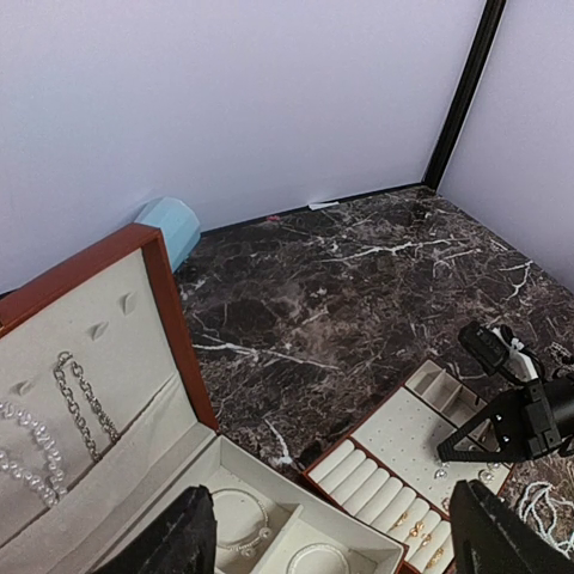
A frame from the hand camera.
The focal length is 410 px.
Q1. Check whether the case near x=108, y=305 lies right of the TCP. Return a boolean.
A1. False

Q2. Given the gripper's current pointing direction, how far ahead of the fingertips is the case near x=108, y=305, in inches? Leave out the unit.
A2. 4.8

